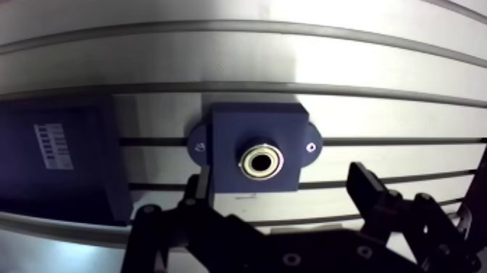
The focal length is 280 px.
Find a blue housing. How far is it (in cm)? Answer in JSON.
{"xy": [226, 135], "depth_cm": 21.6}
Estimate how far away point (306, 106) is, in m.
0.233
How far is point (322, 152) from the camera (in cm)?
25.5
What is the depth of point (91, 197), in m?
0.259
